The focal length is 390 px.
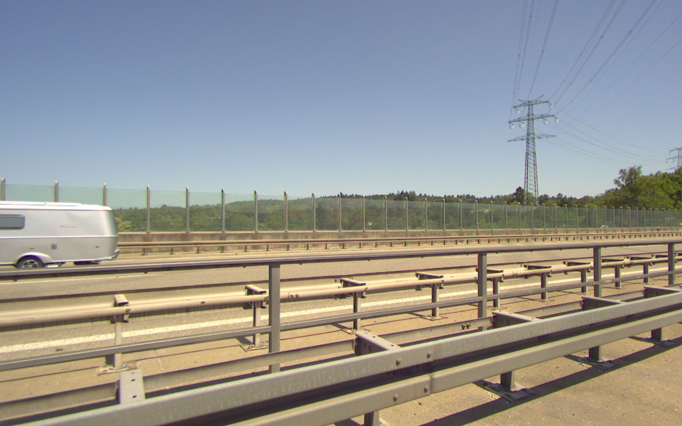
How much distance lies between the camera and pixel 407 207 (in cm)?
3018

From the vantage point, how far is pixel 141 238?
13.3m

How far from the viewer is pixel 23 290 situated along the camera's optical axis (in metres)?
8.73

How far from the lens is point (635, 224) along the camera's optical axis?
49345 mm

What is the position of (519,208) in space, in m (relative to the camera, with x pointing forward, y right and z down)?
(37.34, 17.40, -0.43)

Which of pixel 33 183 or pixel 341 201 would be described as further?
pixel 341 201

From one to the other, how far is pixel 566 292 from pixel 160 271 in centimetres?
1114

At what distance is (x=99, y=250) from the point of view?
499 inches

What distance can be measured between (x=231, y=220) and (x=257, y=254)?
463cm

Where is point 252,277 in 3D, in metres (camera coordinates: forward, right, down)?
(11.11, -2.54, 1.77)

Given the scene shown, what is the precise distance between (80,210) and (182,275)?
14.2 feet

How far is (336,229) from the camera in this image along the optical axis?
26.9 meters

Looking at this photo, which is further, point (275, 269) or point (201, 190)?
point (201, 190)

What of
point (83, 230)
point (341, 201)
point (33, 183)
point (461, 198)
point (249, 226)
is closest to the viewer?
point (83, 230)

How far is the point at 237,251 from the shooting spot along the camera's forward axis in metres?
21.7

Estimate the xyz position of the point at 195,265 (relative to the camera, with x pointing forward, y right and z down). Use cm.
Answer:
(1438, -537, 186)

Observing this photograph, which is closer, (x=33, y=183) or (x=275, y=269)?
(x=275, y=269)

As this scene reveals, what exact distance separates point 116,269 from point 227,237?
9154mm

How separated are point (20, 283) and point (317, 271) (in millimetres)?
7658

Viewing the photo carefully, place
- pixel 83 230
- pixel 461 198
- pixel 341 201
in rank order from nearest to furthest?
pixel 83 230, pixel 341 201, pixel 461 198

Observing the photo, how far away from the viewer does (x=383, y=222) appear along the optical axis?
95.5 feet

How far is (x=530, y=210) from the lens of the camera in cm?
3816

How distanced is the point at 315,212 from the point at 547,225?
26689mm
